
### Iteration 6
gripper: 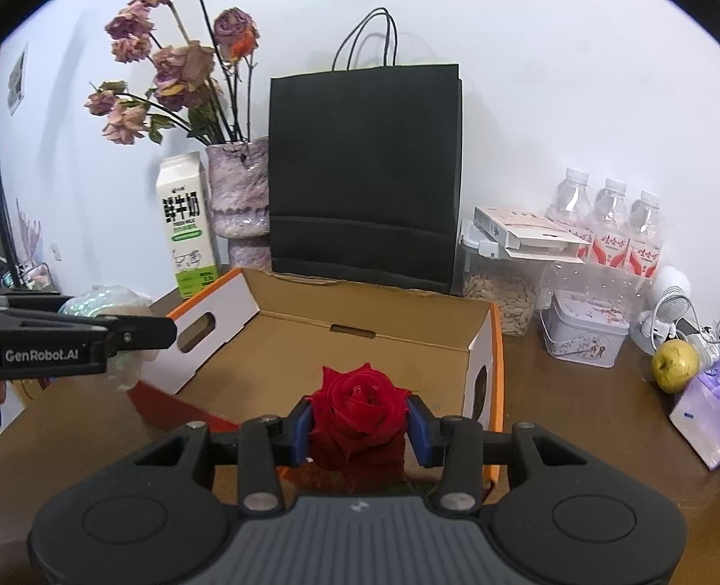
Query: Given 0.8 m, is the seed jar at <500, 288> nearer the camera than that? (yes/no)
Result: Yes.
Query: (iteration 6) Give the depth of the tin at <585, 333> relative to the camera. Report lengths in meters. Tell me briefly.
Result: It's roughly 0.337 m from the lens.
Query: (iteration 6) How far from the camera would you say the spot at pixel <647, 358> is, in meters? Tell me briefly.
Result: Depth: 0.354 m.

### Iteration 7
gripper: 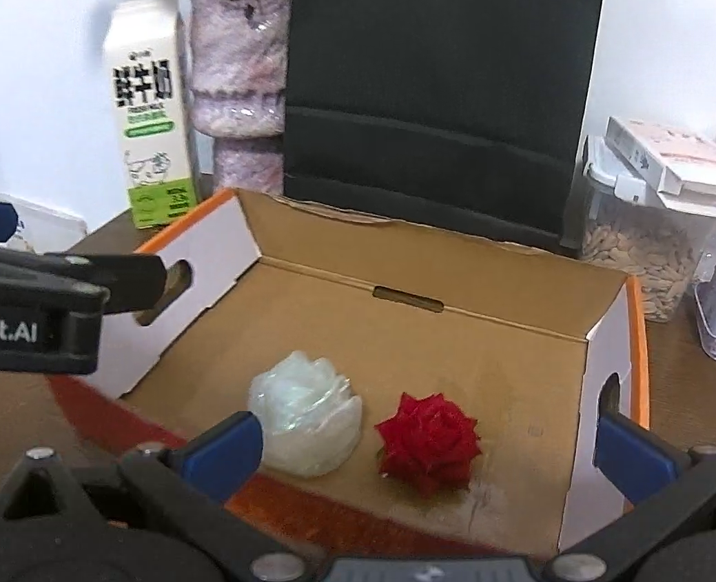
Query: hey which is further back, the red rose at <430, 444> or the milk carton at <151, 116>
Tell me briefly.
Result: The milk carton is further.
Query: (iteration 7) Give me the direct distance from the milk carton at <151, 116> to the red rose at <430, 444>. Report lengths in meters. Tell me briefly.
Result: The distance is about 0.392 m.
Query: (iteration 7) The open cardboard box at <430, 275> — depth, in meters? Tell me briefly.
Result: The depth is 0.386 m.
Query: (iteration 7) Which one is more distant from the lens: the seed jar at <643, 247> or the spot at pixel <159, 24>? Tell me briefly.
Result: My answer is the spot at pixel <159, 24>.
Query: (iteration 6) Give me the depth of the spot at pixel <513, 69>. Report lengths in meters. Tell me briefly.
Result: Close to 0.318 m.
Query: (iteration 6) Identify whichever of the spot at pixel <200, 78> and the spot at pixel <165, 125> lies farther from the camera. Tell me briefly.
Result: I'd go with the spot at pixel <165, 125>.
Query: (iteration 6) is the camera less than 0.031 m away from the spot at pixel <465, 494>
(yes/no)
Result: No.
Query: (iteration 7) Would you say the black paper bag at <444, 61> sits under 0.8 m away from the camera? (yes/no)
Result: Yes.
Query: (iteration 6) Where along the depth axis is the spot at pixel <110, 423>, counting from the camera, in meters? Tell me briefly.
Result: It's roughly 0.272 m from the lens.
